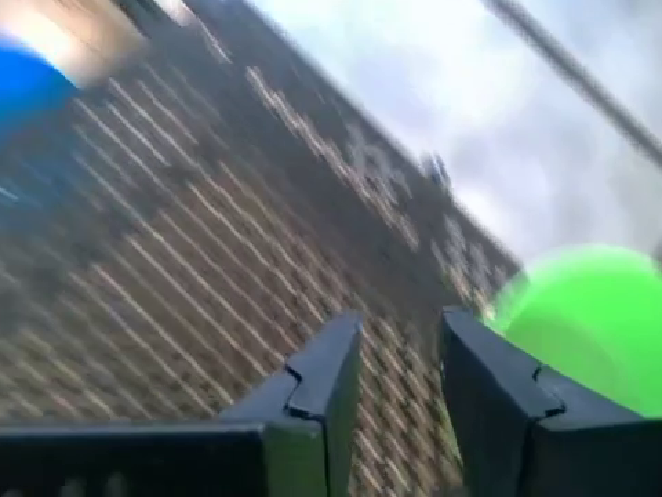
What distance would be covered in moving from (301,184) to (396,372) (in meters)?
0.140

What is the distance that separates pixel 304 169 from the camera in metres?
0.311

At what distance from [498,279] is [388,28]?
1331 mm

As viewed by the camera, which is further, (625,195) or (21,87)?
(625,195)

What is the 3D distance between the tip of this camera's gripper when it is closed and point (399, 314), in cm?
20.4

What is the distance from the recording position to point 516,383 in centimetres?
6.7

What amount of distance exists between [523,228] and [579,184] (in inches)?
11.14

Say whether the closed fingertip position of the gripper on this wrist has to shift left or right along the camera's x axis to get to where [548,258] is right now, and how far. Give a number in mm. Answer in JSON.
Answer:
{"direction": "right", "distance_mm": 633}

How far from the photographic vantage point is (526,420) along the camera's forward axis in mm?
59

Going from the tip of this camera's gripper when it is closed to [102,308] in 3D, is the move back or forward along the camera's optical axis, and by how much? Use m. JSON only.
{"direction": "forward", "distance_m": 0.139}

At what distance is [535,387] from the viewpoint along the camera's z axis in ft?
0.215

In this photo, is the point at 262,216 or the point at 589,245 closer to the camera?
the point at 262,216

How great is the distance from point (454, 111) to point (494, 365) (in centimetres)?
144.4

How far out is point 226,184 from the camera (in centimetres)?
29.2

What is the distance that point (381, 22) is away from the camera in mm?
1442

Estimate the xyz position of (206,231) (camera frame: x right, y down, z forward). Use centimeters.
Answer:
(-7.5, -1.0, 27.6)

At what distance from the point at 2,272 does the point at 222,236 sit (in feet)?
0.370

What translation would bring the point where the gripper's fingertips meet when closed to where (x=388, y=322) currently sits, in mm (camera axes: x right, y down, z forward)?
(21, 31, 191)

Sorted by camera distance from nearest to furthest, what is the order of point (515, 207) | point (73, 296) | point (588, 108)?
1. point (73, 296)
2. point (515, 207)
3. point (588, 108)

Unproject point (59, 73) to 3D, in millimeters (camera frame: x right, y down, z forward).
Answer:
(-178, -115, 304)

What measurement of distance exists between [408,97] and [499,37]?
17.64 inches

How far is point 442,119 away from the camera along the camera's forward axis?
137.6 centimetres

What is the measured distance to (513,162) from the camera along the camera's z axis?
137.5 centimetres

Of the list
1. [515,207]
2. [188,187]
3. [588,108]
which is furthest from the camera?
[588,108]

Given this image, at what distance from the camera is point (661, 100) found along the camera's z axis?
1582 mm

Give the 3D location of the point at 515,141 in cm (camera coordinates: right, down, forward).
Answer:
(59.3, -34.4, 139.9)
